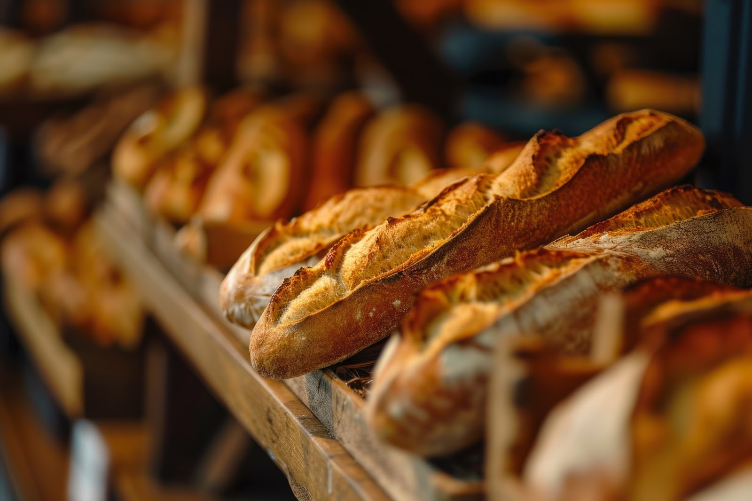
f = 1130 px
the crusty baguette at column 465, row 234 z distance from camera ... 76.1 centimetres
